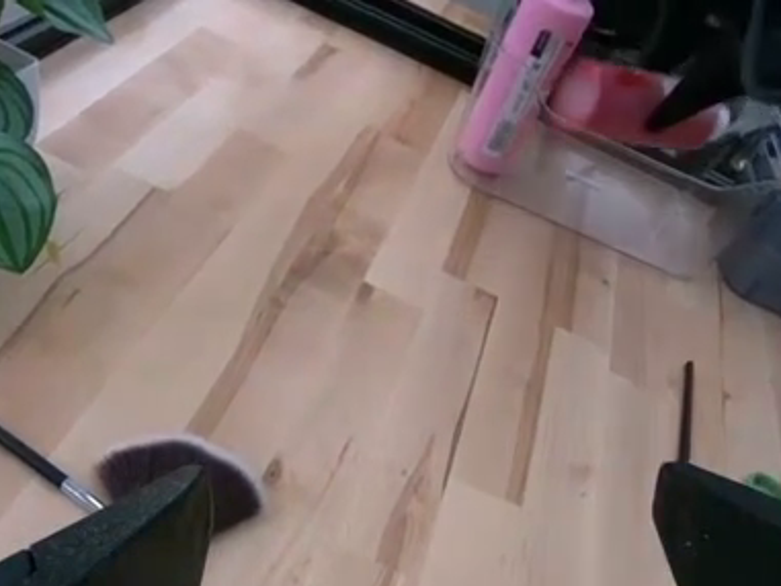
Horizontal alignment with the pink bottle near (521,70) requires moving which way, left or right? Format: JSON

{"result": "right"}

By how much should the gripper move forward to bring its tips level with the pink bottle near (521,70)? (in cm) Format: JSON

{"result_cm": 42.6}

